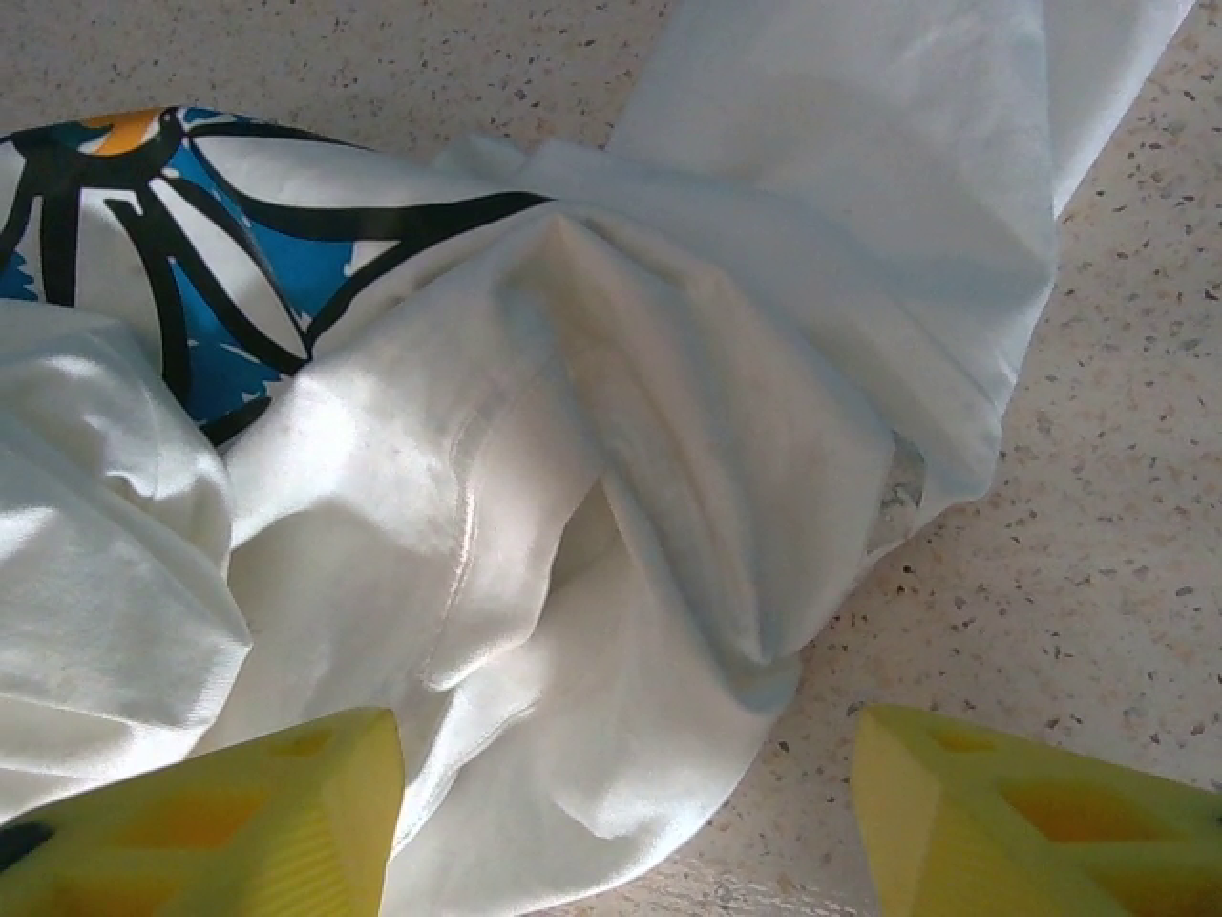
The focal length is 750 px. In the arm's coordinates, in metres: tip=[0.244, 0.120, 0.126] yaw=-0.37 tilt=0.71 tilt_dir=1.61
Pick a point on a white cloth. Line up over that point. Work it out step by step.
White cloth: pixel (554, 516)
Spot straight below the gripper: (742, 679)
Gap right in the picture ≈ -0.038 m
Gap up in the picture ≈ 0.037 m
Picture right, in the arm's axes = (cos(yaw), sin(yaw)) = (cos(-0.37), sin(-0.37)) = (0.932, -0.362)
Picture up, in the arm's axes = (-sin(yaw), cos(yaw)) = (0.362, 0.932)
Move = gap right * picture right + gap up * picture up = -0.038 * (0.932, -0.362) + 0.037 * (0.362, 0.932) = (-0.022, 0.048) m
Goal = tip + move = (0.244, 0.120) + (-0.022, 0.048) = (0.222, 0.168) m
Distance to move = sqrt((-0.022)^2 + 0.048^2) = 0.053 m
Lined up to begin with (within 0.02 m)? 0.053 >= 0.02, so no
